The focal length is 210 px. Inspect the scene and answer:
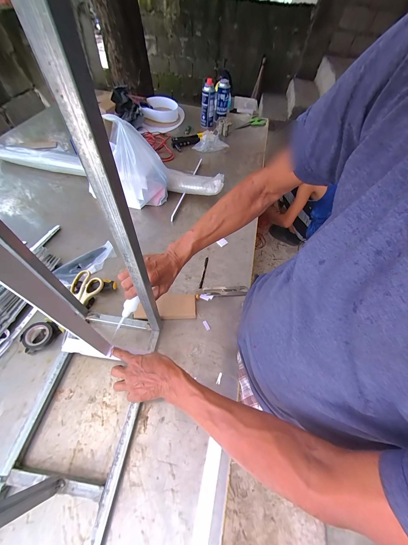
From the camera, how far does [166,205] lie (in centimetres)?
79.8

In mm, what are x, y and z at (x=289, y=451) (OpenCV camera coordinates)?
(100, 209, 246)

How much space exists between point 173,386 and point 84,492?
0.733 ft

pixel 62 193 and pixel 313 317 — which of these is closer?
pixel 313 317

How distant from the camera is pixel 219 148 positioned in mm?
1028

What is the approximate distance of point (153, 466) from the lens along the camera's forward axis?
1.267 ft

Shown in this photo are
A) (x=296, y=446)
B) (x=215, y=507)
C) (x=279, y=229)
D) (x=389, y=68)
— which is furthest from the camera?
(x=279, y=229)

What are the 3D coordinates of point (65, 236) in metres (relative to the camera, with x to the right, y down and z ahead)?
(-0.445, -0.116, 0.672)

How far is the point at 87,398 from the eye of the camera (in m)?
0.439

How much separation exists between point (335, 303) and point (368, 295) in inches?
2.29

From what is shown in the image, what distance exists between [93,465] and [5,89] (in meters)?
2.250

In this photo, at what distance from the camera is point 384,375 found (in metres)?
0.182

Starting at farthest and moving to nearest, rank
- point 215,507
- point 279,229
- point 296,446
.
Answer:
point 279,229
point 215,507
point 296,446

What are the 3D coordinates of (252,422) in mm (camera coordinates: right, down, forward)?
(66, 203, 284)

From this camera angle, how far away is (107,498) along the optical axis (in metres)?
0.346

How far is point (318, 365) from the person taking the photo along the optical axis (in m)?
0.257

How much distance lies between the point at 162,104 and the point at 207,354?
1.302m

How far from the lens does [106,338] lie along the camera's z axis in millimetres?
527

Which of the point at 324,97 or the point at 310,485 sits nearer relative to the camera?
the point at 310,485

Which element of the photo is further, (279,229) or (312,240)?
(279,229)

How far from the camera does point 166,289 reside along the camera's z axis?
0.451 m

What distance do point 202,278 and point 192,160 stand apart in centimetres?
64.4

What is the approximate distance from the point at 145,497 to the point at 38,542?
167mm
